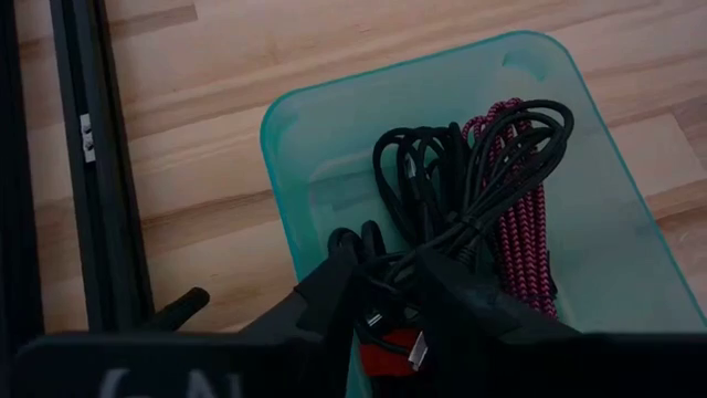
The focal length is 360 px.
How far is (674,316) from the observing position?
18.3 cm

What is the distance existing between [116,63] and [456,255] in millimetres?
228

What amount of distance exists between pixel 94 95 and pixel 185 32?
0.218 feet

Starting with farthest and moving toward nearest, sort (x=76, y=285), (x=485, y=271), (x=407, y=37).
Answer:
(x=407, y=37) > (x=76, y=285) > (x=485, y=271)

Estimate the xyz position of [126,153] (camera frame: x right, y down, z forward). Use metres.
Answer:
(-0.130, -0.028, 0.201)

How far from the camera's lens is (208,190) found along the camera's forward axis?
199mm

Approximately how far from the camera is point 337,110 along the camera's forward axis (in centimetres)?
15.6

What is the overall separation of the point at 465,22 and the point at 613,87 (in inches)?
3.82

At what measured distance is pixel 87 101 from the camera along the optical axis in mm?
192

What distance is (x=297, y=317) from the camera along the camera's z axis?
0.206 feet

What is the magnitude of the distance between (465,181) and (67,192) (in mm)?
213

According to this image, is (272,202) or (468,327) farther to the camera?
(272,202)

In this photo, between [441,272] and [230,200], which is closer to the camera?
[441,272]

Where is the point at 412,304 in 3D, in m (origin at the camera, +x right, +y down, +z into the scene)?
(0.023, 0.042, 0.148)

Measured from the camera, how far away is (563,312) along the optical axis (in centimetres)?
18.4

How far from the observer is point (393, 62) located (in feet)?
0.710

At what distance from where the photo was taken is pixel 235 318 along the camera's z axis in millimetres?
184
